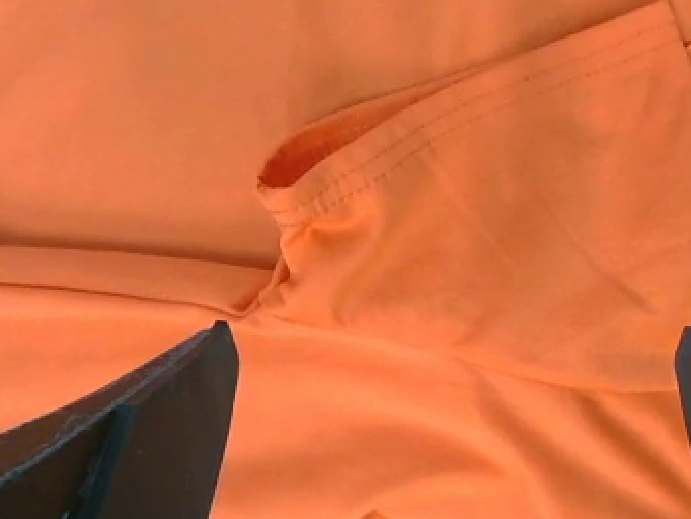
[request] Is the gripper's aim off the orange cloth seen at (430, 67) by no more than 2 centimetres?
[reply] No
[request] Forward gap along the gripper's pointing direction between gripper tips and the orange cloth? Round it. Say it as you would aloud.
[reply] Fourteen centimetres
